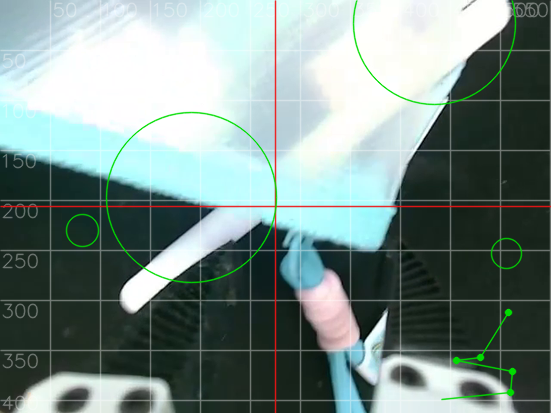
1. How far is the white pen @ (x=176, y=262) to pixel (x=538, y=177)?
About 14.6 cm
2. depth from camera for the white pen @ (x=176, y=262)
About 13.4 cm
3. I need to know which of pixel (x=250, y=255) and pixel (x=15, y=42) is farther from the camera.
Pixel (x=250, y=255)
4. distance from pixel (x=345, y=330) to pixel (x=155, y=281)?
About 7.1 cm
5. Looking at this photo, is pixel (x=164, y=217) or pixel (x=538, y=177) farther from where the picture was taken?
Pixel (x=538, y=177)
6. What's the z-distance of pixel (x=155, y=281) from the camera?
About 13.4 cm
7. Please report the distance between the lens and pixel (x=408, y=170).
About 14.7 cm
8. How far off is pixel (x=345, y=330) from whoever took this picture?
About 14.5 cm
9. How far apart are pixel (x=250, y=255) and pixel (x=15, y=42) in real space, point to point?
About 9.8 cm
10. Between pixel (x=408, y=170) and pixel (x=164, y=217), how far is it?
About 9.1 cm
